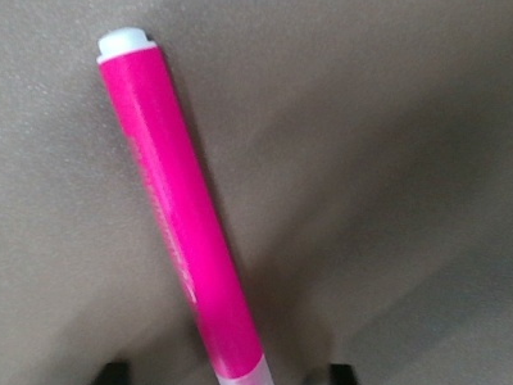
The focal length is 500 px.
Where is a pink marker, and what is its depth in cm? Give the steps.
Location: (185, 234)
Edge pixels: (174, 260), (224, 241)
Span in the image = √((224 − 174)² + (260 − 241)²) = 53 px
True span ≈ 1.5 cm
Distance from the camera = focal length × true span ÷ span in the image = 500 × 1.5 ÷ 53 = 14.2 cm
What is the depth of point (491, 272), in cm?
15.4
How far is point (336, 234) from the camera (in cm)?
14.7
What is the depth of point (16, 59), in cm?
12.8
